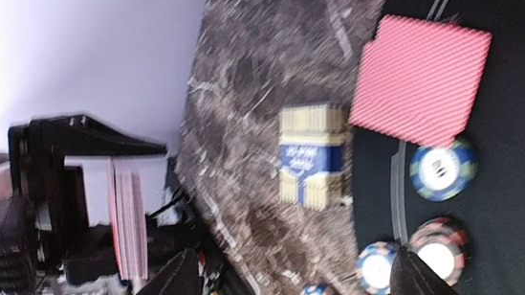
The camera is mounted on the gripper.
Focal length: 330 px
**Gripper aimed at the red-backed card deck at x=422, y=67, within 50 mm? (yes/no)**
no

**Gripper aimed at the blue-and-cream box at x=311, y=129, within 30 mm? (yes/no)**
no

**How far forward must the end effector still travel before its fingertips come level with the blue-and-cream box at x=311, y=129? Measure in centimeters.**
That'd be 18.6 cm.

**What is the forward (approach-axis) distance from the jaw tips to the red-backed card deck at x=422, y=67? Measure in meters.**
Still 0.137 m.

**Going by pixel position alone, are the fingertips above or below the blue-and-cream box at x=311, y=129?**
In the image, the fingertips are below the blue-and-cream box at x=311, y=129.

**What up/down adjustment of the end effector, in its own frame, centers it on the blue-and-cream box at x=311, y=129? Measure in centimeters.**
Shift 5.6 cm down.

